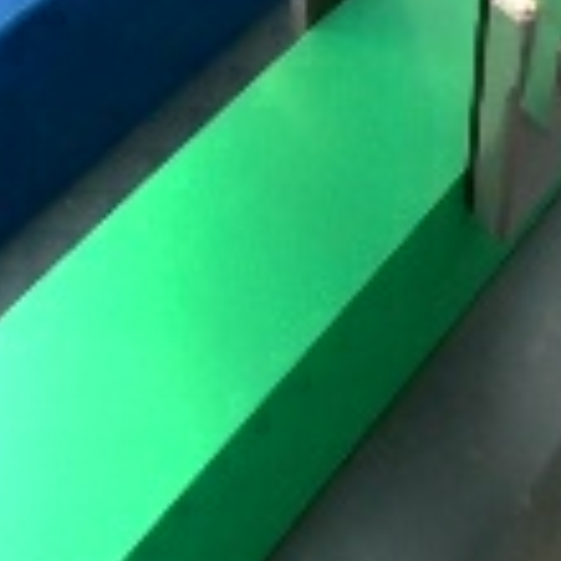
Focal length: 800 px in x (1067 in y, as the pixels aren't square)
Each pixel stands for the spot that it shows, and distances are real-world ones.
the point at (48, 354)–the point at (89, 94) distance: 6.0 cm
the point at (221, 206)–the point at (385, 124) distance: 3.2 cm
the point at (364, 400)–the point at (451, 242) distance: 2.8 cm
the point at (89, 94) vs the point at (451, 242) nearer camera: the point at (451, 242)
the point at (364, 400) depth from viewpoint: 14.9 cm
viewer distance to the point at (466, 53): 15.2 cm
